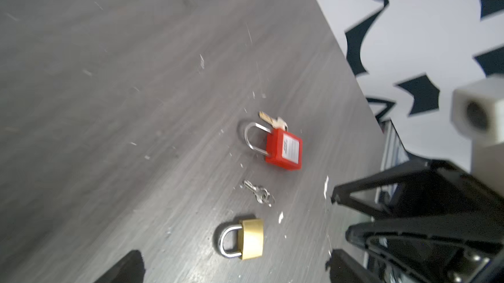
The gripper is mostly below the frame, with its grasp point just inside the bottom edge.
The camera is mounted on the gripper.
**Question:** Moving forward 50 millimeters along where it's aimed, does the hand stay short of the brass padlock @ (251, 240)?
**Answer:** yes

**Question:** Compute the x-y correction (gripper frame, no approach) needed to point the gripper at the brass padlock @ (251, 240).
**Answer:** 19 millimeters right / 74 millimeters down

